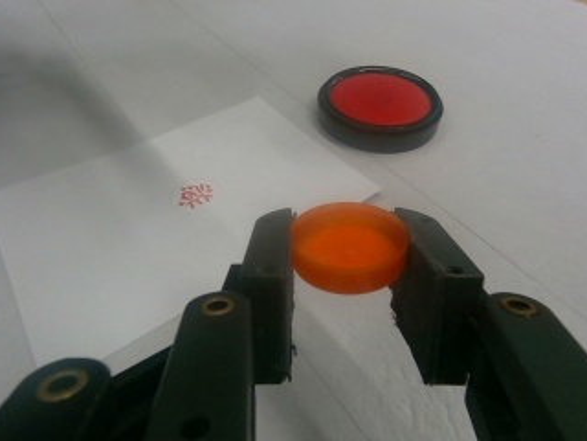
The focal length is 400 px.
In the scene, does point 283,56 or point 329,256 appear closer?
point 329,256

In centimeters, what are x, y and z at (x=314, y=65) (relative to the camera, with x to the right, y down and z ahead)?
(1.4, -10.4, 26.7)

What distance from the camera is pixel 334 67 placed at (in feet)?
0.87

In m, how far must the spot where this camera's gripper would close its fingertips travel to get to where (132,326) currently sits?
0.08

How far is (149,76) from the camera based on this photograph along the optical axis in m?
0.26

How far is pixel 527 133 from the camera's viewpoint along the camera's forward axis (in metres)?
0.22

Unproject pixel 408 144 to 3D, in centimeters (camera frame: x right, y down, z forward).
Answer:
(5.9, -3.9, 20.2)

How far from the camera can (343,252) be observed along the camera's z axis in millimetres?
80

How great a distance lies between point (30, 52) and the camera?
279mm

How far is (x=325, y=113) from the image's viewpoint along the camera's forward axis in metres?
0.21

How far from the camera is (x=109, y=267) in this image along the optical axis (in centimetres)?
16.0

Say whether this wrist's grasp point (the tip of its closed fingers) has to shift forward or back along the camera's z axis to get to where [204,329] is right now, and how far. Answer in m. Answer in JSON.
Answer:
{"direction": "back", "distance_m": 0.054}

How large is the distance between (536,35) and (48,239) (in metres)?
0.35

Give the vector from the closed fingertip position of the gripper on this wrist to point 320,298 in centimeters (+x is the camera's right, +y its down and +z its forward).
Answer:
(-0.3, 2.1, 3.7)

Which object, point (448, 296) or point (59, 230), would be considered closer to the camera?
point (448, 296)

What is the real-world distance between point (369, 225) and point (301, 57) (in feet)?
0.72

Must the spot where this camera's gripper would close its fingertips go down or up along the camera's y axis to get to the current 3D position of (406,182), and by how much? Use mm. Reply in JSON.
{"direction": "up", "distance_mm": 27}

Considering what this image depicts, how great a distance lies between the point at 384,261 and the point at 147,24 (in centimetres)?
31.2

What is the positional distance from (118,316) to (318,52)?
21.8 centimetres

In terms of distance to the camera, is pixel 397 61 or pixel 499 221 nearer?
pixel 499 221

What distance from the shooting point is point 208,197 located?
0.607 feet

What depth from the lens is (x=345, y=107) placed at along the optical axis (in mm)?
214

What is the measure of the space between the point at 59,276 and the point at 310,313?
0.10 meters

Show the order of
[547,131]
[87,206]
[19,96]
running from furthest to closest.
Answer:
[19,96]
[547,131]
[87,206]

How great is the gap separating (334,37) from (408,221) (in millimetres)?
250

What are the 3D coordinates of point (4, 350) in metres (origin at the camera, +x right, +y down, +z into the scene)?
(-0.098, 0.044, 0.138)

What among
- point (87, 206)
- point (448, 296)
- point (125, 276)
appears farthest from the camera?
point (87, 206)
